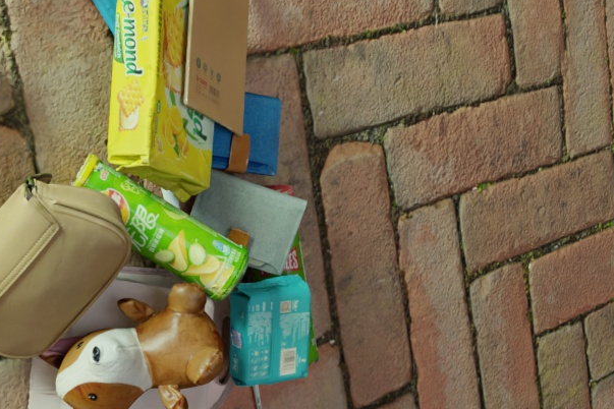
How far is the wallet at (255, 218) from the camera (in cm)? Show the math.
Opposite edges: (192, 205), (294, 239)
Real size ≈ 13.1 cm
Size in pixels = √((294 - 192)² + (239 - 205)²) = 108 px
Focal length ≈ 930 px
Distance from the camera = focal length × real size / size in pixels = 930 × 13.1 / 108 = 112.8 cm
